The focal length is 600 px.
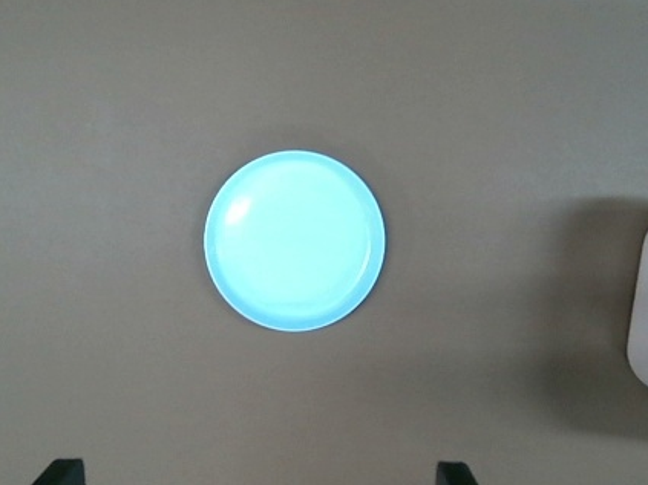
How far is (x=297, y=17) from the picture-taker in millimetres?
627

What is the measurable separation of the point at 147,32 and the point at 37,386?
1.290ft

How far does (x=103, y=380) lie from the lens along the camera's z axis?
0.619 meters

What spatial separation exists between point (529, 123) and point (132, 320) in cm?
46.8

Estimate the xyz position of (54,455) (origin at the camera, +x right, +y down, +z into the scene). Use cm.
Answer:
(-29.2, 23.1, 61.7)

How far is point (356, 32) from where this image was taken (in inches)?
24.79

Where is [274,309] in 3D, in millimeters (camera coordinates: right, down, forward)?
(-52, 71, 621)

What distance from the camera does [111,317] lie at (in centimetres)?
61.9

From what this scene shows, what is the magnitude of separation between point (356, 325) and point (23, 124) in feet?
1.343

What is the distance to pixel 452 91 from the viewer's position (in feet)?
2.083

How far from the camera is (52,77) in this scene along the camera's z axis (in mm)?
615

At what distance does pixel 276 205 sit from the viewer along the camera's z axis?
2.039ft

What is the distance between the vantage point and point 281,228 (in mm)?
622

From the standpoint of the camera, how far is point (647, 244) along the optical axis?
0.624 meters

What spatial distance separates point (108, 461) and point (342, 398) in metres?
0.263

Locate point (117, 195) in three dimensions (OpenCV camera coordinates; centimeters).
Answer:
(-21.8, -5.0, 61.9)

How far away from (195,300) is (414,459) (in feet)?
0.958

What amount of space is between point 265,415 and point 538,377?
0.971 feet
